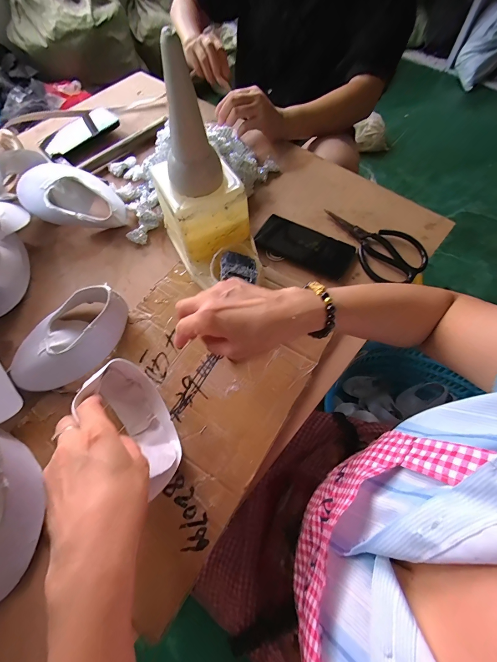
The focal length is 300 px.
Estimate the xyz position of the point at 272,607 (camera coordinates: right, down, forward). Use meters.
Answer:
(0.032, 0.375, 0.403)

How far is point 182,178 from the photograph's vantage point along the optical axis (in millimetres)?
366

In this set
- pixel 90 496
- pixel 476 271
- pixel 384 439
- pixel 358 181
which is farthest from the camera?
pixel 476 271

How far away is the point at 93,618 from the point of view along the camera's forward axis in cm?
15.8

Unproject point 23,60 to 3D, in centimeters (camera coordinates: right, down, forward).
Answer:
(-118.6, -143.1, 156.8)

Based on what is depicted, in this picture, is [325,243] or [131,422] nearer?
[131,422]

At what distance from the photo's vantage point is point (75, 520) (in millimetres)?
185

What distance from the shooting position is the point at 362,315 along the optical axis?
0.320m

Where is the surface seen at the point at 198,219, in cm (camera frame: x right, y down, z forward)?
(-6.4, -14.3, 38.2)

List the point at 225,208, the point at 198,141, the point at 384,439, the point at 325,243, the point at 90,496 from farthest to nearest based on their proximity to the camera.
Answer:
the point at 325,243
the point at 225,208
the point at 198,141
the point at 384,439
the point at 90,496

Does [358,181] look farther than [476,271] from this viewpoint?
No

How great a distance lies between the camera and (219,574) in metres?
0.465

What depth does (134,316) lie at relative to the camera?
0.437m

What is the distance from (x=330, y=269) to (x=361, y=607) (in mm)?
398

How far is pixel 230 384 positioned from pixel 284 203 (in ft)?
1.154

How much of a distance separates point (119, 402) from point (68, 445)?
15.2 centimetres

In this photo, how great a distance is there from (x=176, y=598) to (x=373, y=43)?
1105 millimetres

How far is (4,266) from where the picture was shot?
0.415 meters

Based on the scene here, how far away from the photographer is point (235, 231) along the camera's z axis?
42.7cm

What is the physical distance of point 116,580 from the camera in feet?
0.549

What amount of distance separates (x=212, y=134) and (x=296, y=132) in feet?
0.759

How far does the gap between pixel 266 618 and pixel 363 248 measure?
1.842ft
